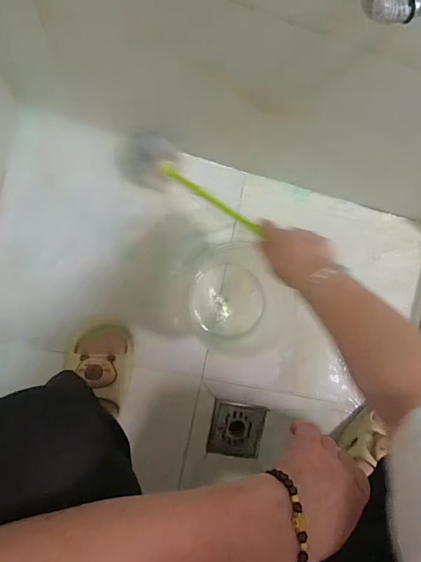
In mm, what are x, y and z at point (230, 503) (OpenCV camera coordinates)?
(12, 136, 235)

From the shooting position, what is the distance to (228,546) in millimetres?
225

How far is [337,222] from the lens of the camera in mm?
793

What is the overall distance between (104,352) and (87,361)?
3.4 cm

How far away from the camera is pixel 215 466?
0.721 metres

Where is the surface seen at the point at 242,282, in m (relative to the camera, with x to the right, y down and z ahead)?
(0.061, 0.004, 0.751)

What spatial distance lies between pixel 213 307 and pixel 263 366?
0.146 metres

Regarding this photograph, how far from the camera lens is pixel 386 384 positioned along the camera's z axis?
33.6cm

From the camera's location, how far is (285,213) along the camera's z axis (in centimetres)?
76.7

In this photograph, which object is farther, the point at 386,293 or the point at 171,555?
the point at 386,293

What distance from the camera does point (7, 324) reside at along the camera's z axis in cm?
68.6

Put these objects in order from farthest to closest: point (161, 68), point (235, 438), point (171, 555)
1. point (235, 438)
2. point (161, 68)
3. point (171, 555)

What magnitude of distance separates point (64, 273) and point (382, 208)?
2.026 feet

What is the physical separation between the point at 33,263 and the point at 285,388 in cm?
50.1

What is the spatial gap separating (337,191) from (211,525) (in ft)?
2.261

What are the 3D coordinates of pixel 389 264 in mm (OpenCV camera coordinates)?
(364, -32, 796)

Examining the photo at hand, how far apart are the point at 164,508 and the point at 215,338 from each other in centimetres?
51.8

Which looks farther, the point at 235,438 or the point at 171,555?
the point at 235,438

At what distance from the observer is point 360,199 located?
79.9 centimetres

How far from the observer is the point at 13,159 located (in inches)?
26.56

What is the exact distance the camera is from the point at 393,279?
79.7cm

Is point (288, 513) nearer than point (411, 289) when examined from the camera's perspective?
Yes

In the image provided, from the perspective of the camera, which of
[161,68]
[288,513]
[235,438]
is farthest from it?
[235,438]
